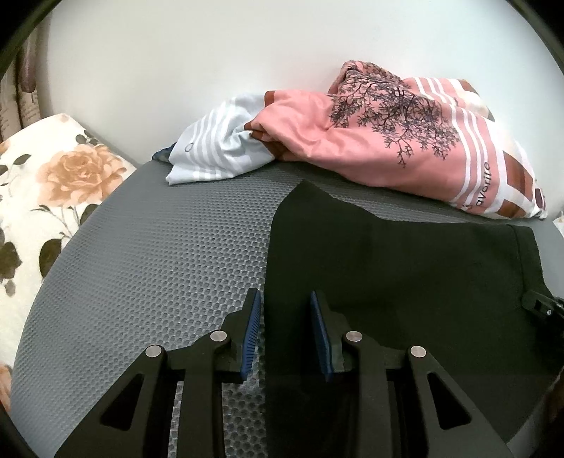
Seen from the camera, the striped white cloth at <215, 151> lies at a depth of 25 cm.
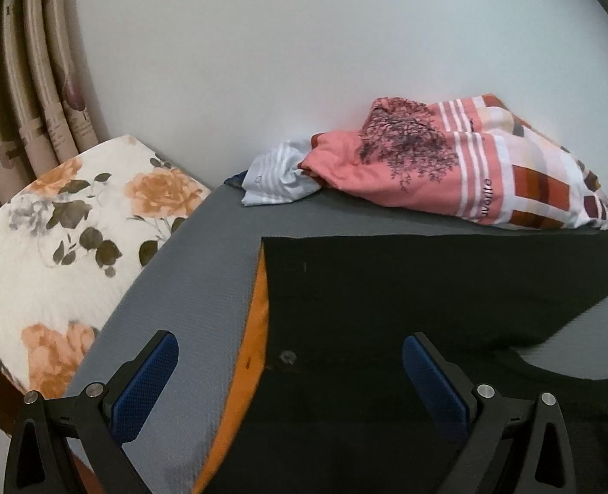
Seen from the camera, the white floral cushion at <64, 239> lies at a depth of 32 cm.
